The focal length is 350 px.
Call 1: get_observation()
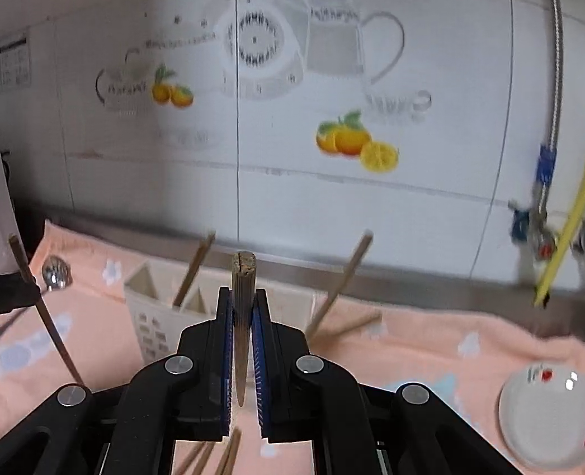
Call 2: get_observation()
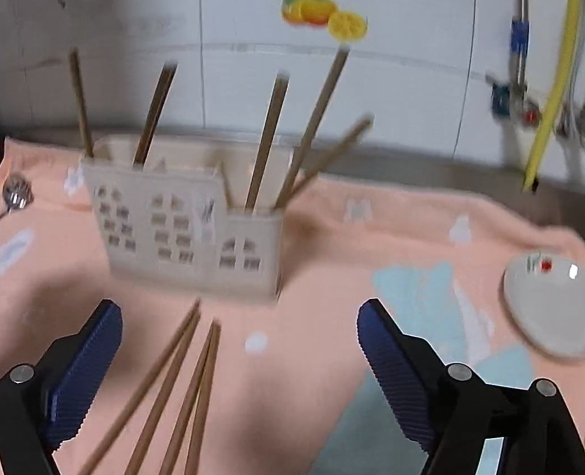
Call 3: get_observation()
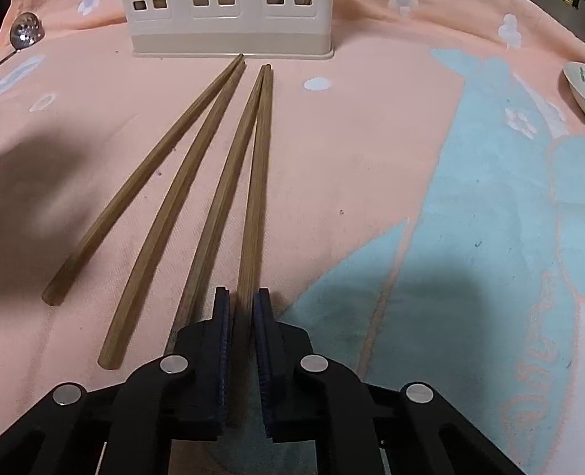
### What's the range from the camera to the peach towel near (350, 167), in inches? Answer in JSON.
{"estimate_in": 7.1}

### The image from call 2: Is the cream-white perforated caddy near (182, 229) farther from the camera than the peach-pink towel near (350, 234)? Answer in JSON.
{"estimate": false}

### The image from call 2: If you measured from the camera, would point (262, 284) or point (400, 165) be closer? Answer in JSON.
{"estimate": "point (262, 284)"}

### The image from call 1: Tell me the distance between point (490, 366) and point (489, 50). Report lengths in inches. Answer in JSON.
{"estimate_in": 16.0}

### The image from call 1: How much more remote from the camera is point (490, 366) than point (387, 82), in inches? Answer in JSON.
{"estimate_in": 2.5}

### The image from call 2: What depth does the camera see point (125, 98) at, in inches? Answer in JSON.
{"estimate_in": 16.2}

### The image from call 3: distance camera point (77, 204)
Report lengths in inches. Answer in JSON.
{"estimate_in": 6.2}

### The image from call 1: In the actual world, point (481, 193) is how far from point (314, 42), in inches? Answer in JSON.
{"estimate_in": 10.5}

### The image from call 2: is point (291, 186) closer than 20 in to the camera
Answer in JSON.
{"estimate": true}

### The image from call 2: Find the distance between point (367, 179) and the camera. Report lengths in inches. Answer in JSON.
{"estimate_in": 16.3}

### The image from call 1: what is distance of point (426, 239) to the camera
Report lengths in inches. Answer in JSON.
{"estimate_in": 16.6}

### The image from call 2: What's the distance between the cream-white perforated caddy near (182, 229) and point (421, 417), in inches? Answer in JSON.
{"estimate_in": 10.2}

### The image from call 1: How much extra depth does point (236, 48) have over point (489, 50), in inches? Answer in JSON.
{"estimate_in": 2.4}

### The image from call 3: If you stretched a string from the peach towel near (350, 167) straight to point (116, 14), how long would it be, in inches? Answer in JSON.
{"estimate_in": 15.5}

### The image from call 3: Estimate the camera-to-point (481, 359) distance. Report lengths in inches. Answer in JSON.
{"estimate_in": 4.6}

